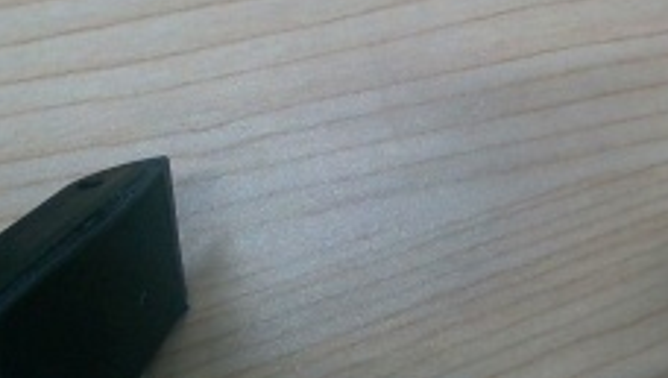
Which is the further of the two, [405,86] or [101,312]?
[405,86]

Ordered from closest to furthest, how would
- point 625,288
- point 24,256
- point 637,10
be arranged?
1. point 24,256
2. point 625,288
3. point 637,10

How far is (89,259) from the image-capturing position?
7.3 centimetres

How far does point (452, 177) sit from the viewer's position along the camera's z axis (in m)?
0.114

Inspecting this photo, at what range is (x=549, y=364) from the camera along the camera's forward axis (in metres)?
0.099

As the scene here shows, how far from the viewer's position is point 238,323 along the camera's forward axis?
0.108 metres

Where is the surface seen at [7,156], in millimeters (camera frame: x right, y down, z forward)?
(-59, -6, 125)

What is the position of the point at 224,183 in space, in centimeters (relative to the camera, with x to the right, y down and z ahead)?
(-1.9, -0.1, 11.8)

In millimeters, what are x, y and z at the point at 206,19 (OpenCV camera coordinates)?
(-26, -35, 134)

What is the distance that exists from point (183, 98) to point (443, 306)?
0.064 metres

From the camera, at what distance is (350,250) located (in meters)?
0.111

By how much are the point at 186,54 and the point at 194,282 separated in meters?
0.047

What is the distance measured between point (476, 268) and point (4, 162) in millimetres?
87

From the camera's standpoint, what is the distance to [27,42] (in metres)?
0.136

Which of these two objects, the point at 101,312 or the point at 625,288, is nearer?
the point at 101,312

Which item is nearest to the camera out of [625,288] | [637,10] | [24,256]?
[24,256]

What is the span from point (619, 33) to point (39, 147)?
114 millimetres

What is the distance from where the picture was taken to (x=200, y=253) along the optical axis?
11.6 cm

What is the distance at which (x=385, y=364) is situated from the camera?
103mm

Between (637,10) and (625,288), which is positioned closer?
(625,288)

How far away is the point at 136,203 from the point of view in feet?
0.269

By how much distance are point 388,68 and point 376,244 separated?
37 mm

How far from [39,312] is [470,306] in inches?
2.56
